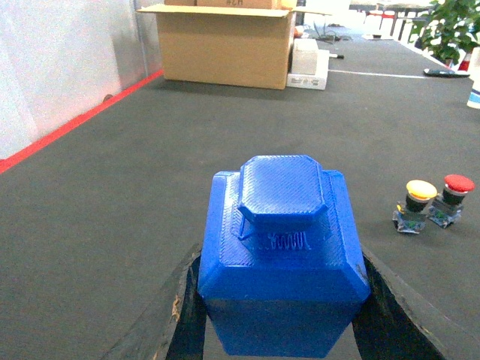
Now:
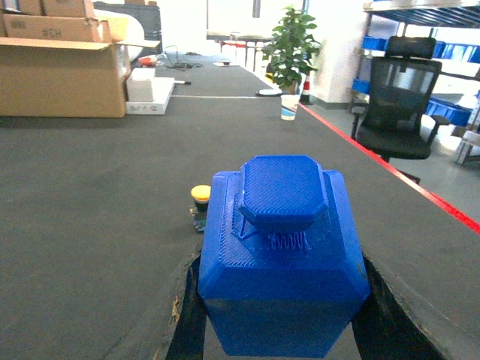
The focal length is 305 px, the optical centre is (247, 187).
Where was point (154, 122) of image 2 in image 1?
[316, 97]
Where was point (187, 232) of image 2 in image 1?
[387, 231]
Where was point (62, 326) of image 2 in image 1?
hidden
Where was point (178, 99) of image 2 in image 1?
[335, 74]
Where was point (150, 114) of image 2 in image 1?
[310, 88]
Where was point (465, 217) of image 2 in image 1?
out of view
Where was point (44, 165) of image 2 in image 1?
[223, 132]
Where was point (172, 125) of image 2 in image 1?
[336, 102]
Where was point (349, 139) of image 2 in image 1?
out of view
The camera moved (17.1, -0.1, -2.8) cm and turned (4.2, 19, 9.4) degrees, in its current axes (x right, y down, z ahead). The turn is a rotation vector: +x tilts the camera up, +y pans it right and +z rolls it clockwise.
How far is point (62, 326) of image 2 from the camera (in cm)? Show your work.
In image 1: hidden, so can't triangulate
Depth by eye ≈ 36.2 cm
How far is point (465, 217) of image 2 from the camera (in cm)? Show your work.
In image 1: out of view, so can't triangulate
Depth by eye ≈ 64.5 cm
